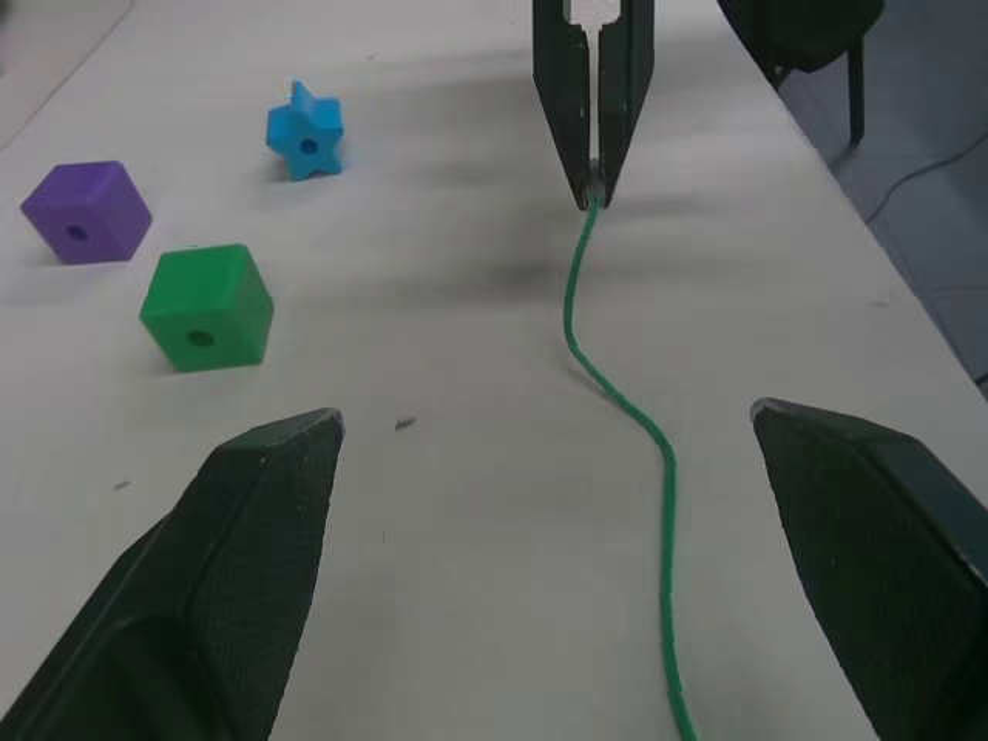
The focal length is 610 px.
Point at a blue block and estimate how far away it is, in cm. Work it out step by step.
Position in the image: (303, 127)
Edges: (303, 178), (306, 90)
Span in pixels = √((306 - 303)² + (178 - 90)²) = 88 px
True span ≈ 3.8 cm
Distance = focal length · true span / span in pixels = 610 · 3.8 / 88 = 26.3 cm
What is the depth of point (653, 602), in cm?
14.2
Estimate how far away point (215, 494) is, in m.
0.068
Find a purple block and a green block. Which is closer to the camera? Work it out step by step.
Purple block: pixel (87, 209), depth ≈ 22.8 cm
Green block: pixel (207, 309), depth ≈ 18.5 cm
Depths: 18.5 < 22.8
Closer to the camera: green block
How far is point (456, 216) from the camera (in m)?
0.244
